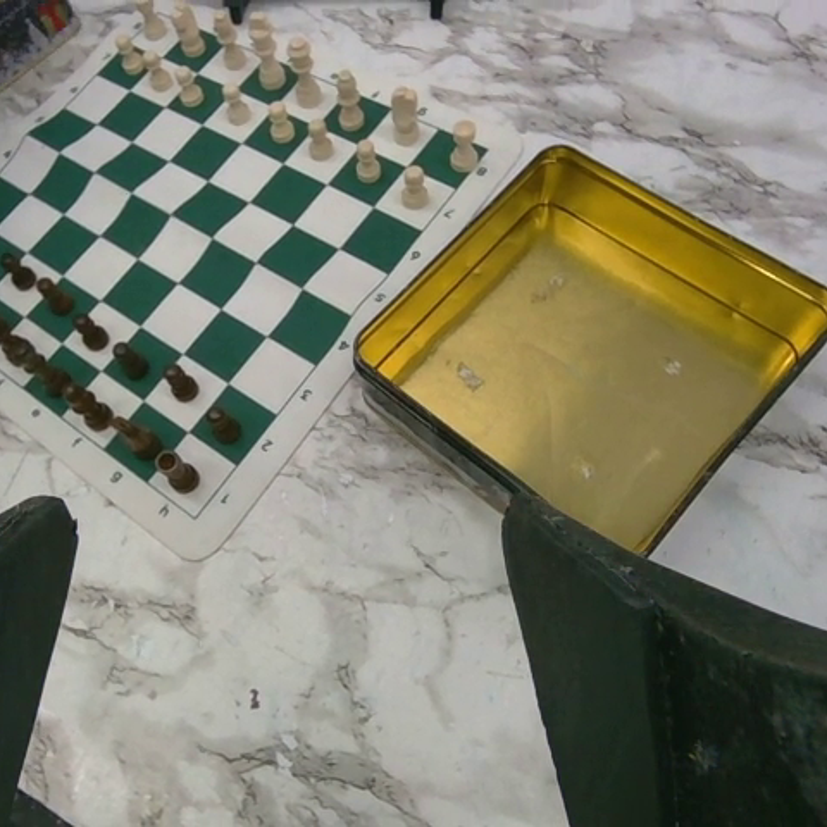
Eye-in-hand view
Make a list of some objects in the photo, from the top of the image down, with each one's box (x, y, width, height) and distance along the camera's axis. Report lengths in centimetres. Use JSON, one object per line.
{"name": "cream chess piece", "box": [214, 9, 32, 62], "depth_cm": 54.5}
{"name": "cream chess piece", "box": [288, 36, 34, 73], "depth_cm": 51.2}
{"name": "cream chess piece", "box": [176, 67, 27, 42], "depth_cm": 53.5}
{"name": "cream chess piece", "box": [336, 69, 29, 64], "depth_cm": 49.9}
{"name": "cream chess piece", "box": [222, 84, 30, 42], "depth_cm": 52.0}
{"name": "cream chess piece", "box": [391, 86, 28, 60], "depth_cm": 46.4}
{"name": "cream chess piece", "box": [450, 121, 31, 53], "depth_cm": 47.0}
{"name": "cream chess piece", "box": [355, 140, 26, 44], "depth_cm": 47.9}
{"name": "cream chess piece", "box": [401, 165, 28, 45], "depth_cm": 46.5}
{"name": "dark brown chess piece", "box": [155, 451, 45, 42], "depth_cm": 40.4}

